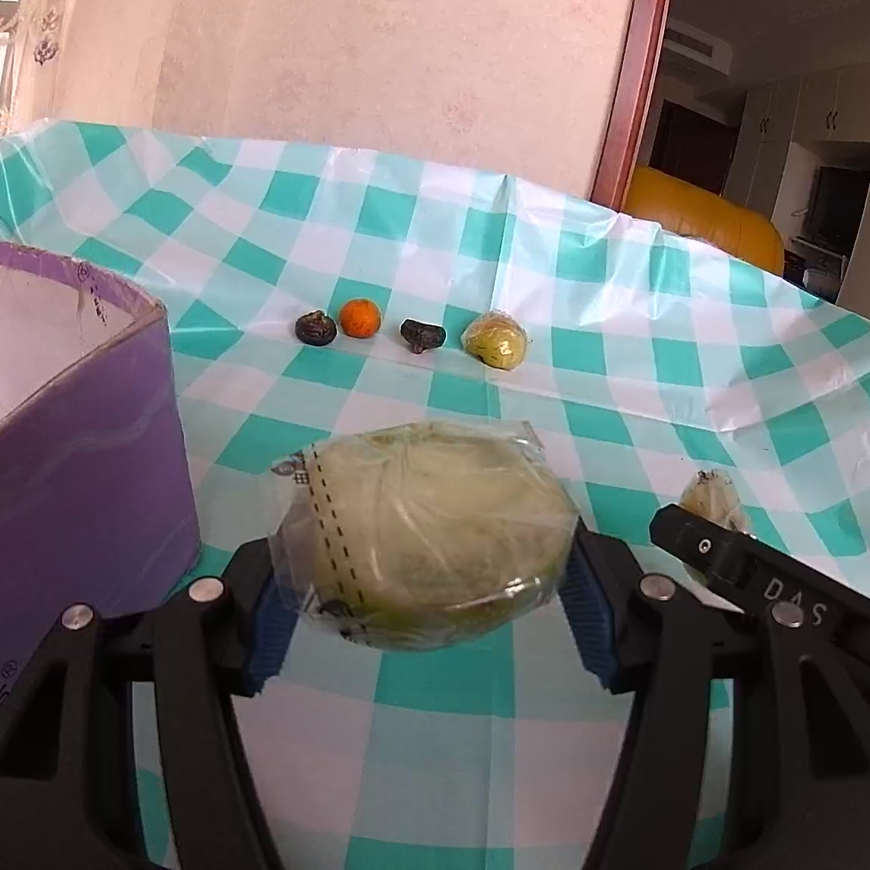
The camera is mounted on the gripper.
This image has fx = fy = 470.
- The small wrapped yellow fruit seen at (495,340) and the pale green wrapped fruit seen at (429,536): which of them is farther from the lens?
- the small wrapped yellow fruit
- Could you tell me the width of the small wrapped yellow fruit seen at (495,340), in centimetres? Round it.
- 6 cm
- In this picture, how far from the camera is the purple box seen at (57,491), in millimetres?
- 95 mm
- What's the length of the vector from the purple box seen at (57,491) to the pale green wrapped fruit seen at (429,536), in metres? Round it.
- 0.10 m
